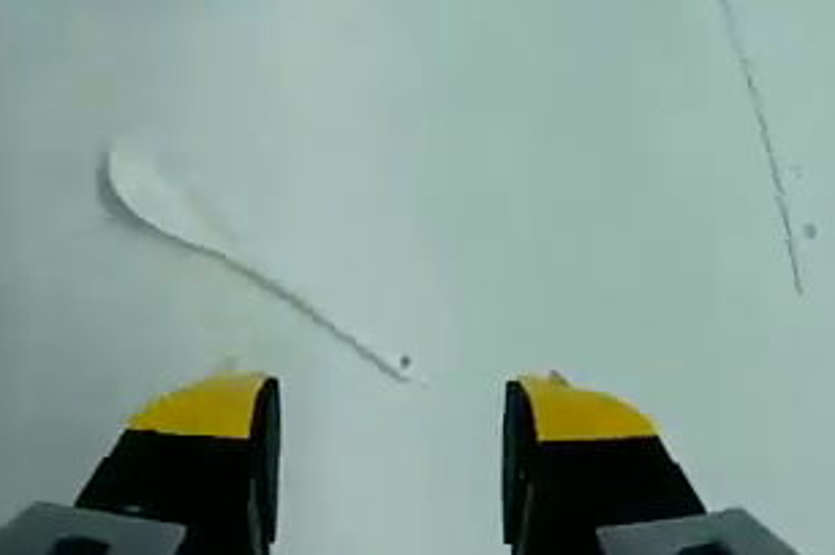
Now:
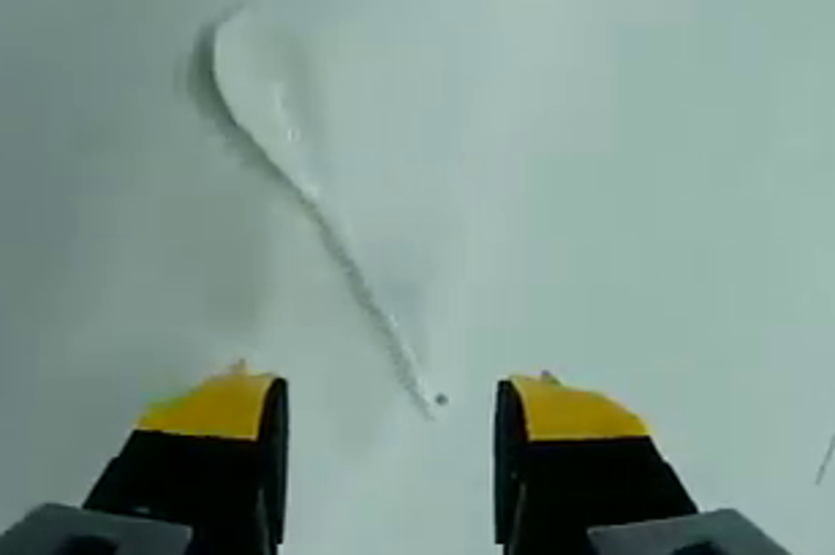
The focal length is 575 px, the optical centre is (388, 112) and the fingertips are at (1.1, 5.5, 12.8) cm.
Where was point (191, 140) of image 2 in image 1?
[115, 246]
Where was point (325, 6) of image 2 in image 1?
[175, 114]
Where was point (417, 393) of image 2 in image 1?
[386, 365]
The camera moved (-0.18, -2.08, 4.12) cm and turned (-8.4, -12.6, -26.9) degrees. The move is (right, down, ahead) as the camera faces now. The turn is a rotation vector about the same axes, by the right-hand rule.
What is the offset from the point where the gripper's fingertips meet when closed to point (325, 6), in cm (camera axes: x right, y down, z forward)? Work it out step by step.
In image 1: (175, 114)
Lens distortion: too large to triangulate
Estimated depth ≈ 14.8 cm
Right of the camera = (x − centre x) × depth / focal length = (325 − 388) × 14.8 / 575 = -1.6 cm
Down from the camera = (y − centre y) × depth / focal length = (6 − 112) × 14.8 / 575 = -2.7 cm
From the fingertips = (right, down, depth) − fingertips = (-1.6, -2.7, 14.8) − (1.1, 5.5, 12.8) = (-2.7, -8.2, 2.0) cm
If I closed now, would that point be between the fingertips? no
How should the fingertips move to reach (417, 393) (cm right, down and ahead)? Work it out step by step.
In image 1: (386, 365)
Lens distortion: noticeable, but triangulation still works here
Corrected for the turn = (386, 365) rotated by (8.4, 12.6, 26.9) degrees = (415, 275)
Parallax in y = 275 − 393 = -118 px
Pixels from centre = 275 − 112 = 163 px
Depth = (focal length × move down − pixels from centre × move ahead) / parallax = (575 × (-2.08) − 163 × 4.12) / (-118) = (-1196 − 671.56) / (-118) = -1867.56 / (-118) = 15.8 cm
Right of the camera ≈ 0.9 cm
Down from the camera ≈ 8.4 cm
From the fingertips = (right, down, depth) − fingertips = (0.9, 8.4, 15.8) − (1.1, 5.5, 12.8) = (-0.2, 2.9, 3.0) cm
If I closed now, would that point be between the fingertips? no
